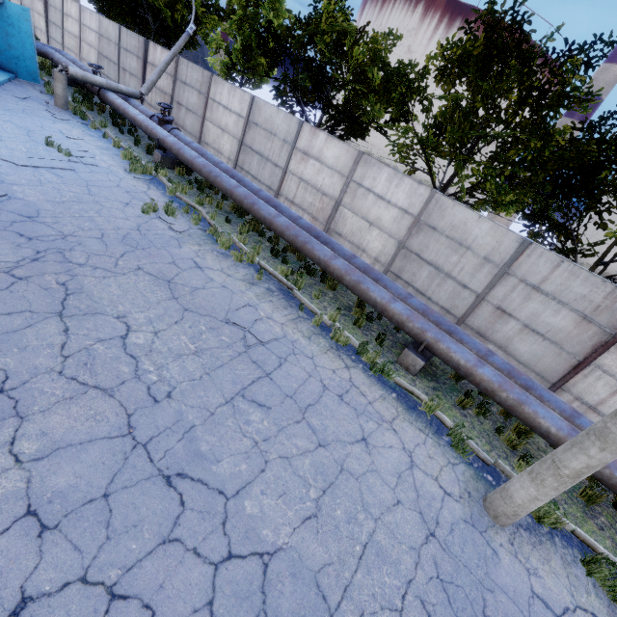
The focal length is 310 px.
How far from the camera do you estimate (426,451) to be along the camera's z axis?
230 inches

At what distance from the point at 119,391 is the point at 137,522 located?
1.77m

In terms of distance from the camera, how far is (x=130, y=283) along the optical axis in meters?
6.32

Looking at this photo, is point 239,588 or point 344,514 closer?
point 239,588

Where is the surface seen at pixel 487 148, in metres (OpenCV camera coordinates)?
(40.83, -36.43, 70.44)

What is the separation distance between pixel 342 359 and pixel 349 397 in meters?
1.12

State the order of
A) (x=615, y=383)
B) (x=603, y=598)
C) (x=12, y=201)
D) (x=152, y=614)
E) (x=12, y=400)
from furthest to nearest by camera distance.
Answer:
(x=615, y=383) > (x=12, y=201) > (x=603, y=598) > (x=12, y=400) > (x=152, y=614)

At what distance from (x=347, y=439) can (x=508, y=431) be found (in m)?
4.21

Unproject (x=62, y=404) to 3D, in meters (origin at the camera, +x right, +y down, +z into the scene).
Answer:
(-3.18, 1.24, 3.99)

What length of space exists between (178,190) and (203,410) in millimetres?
8789

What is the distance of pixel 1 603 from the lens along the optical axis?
101 inches

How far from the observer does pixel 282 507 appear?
4.05m

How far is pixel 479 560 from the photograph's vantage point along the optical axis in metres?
4.54

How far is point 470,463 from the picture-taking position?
6070 mm

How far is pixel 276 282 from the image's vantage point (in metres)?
8.74

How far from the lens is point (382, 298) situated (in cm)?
782

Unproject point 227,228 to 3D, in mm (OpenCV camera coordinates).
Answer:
(-2733, -2669, 10352)

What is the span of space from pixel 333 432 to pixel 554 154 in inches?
431

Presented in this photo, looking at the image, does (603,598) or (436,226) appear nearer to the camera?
(603,598)

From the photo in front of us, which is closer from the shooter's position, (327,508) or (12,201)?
(327,508)

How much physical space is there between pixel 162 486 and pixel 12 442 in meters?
1.72

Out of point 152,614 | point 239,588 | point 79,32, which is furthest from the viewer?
point 79,32

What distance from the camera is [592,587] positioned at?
492 cm
